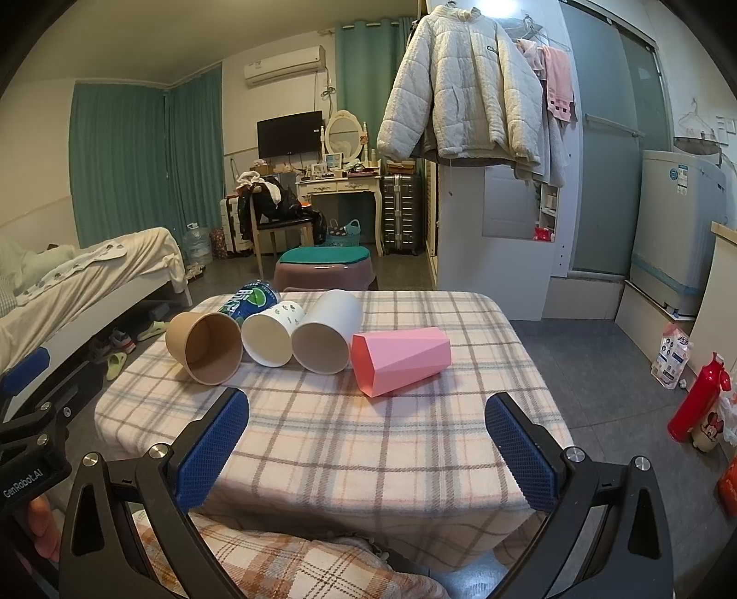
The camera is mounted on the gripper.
From where the picture was taken, the spot at (177,416) is about 25.2 centimetres away.
The estimated distance from the spot at (177,416) to the spot at (357,519) is 22.5 centimetres.
For the spot at (589,172) versus the spot at (244,380), the deeper object is the spot at (589,172).
Relative to the camera, the spot at (305,164) is deeper than the spot at (308,367) by 225.1 centimetres.
The camera is separated from the spot at (429,176) by 207.5 centimetres.
The spot at (589,172) and the spot at (244,380) sit about 164.9 centimetres from each other.
The camera sees the spot at (357,519) at a depth of 18.3 centimetres.
